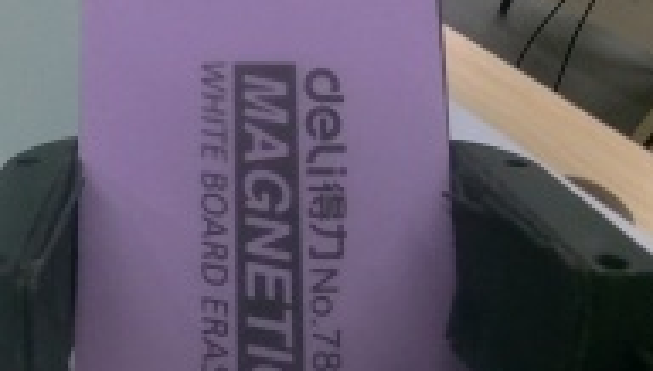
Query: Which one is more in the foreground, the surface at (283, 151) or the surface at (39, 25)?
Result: Going with the surface at (283, 151).
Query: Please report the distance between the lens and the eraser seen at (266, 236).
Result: Its depth is about 84 millimeters.
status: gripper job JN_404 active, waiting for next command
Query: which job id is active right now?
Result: The active job is JN_404.
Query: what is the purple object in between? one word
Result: fingers
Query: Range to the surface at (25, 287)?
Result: Depth: 63 millimeters.
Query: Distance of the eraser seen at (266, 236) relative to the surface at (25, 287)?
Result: Straight line: 29 millimeters.
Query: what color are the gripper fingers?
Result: The gripper fingers are black.
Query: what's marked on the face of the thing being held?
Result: dark printed text, including deli
